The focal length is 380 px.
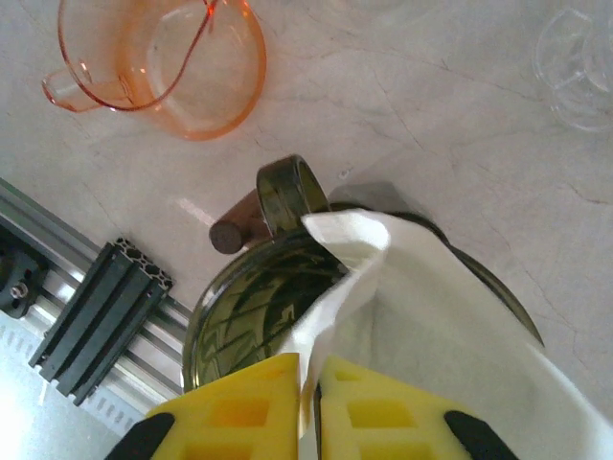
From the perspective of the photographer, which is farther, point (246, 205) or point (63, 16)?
point (63, 16)

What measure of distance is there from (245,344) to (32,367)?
31.2 centimetres

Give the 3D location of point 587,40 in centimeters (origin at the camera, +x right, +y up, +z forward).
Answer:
(16.7, 11.1, 21.8)

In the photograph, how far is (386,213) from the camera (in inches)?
10.38

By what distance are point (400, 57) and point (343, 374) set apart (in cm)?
22.2

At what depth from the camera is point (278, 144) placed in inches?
10.60

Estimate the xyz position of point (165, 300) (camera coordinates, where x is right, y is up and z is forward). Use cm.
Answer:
(-11.6, -5.9, 31.9)

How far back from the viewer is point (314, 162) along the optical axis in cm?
26.7

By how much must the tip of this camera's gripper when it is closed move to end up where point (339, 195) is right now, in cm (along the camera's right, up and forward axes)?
(2.5, 6.1, 17.5)

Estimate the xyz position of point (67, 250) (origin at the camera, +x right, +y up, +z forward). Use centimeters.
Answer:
(-20.5, -1.7, 32.6)

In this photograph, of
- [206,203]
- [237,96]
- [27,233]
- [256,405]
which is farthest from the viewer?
[27,233]

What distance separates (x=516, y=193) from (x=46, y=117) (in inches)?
14.15

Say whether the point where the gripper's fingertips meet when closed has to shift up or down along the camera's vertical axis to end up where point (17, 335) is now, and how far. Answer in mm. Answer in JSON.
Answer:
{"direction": "down", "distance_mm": 66}

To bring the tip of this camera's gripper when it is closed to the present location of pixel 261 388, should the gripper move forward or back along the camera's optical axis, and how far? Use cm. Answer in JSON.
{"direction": "back", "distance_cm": 2.0}

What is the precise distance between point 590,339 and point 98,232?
381 millimetres

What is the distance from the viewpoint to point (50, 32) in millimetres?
286

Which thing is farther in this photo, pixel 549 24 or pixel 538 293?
pixel 538 293

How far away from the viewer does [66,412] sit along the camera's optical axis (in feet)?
1.212

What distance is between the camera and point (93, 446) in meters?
0.372

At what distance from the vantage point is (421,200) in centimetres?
25.7

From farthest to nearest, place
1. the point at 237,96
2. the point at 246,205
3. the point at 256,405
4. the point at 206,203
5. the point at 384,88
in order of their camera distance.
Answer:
1. the point at 206,203
2. the point at 237,96
3. the point at 384,88
4. the point at 246,205
5. the point at 256,405

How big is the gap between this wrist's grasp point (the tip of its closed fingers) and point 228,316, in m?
0.034

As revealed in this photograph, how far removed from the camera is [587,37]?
0.715ft

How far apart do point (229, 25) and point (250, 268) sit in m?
0.217

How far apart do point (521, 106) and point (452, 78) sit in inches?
1.81

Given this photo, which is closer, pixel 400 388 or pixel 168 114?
pixel 400 388

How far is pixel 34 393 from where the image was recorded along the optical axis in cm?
37.3
